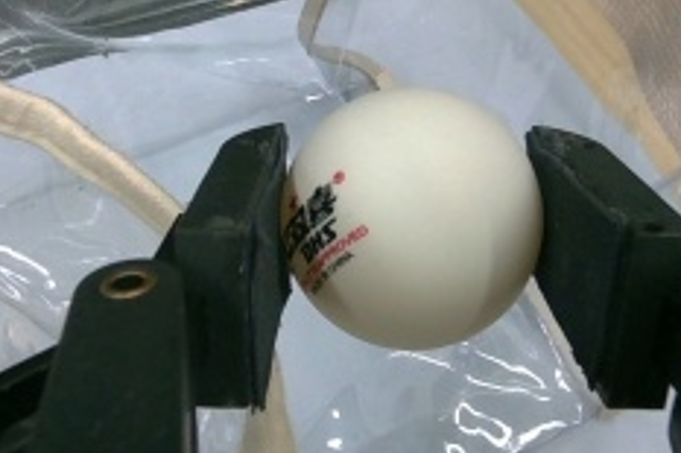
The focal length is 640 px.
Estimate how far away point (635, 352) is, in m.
0.075
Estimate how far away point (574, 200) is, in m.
0.083
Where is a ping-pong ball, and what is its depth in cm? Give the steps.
Location: (410, 220)
Endpoints: (415, 89), (415, 349)
Size in the image = 349 - 89 = 260 px
True size: about 3.7 cm
Distance = focal length * true size / size in the image = 640 * 3.7 / 260 = 9.1 cm
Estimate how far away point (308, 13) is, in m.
0.296
